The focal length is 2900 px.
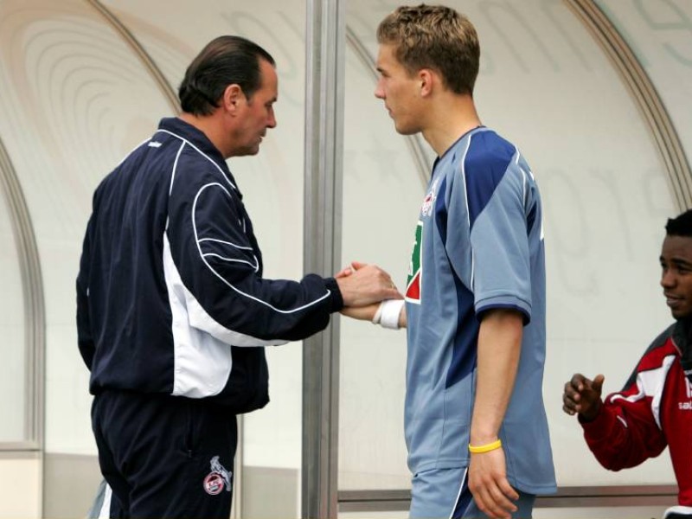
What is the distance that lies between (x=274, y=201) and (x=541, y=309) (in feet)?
17.9

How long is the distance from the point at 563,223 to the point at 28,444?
499 centimetres

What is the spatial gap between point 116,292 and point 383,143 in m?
3.22

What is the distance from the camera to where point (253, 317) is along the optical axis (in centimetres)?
769

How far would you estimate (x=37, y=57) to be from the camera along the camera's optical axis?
587 inches

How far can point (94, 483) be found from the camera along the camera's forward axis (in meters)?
15.1

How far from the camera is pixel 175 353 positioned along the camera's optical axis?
768cm

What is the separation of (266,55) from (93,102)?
6.52m

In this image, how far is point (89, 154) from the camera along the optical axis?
15.3 m

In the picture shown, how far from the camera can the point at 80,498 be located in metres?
15.1

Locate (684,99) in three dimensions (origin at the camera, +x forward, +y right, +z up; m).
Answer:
(11.91, 1.39, 0.66)

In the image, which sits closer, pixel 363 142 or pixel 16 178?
pixel 363 142

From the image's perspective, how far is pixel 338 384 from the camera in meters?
9.94

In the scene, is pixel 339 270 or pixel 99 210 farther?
pixel 339 270

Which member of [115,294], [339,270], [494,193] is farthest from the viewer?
[339,270]

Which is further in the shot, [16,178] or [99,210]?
[16,178]

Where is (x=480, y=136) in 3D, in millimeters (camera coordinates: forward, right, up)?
(6816, 316, 290)

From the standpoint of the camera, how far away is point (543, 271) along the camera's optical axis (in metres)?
6.95

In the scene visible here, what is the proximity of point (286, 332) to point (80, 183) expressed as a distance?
25.4ft

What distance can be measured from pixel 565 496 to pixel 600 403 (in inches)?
76.3

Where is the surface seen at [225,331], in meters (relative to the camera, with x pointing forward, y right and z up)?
(7.64, -0.32, -0.19)

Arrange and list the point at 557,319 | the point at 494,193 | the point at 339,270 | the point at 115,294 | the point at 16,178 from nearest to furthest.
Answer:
the point at 494,193, the point at 115,294, the point at 339,270, the point at 557,319, the point at 16,178

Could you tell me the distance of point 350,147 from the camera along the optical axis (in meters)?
10.7
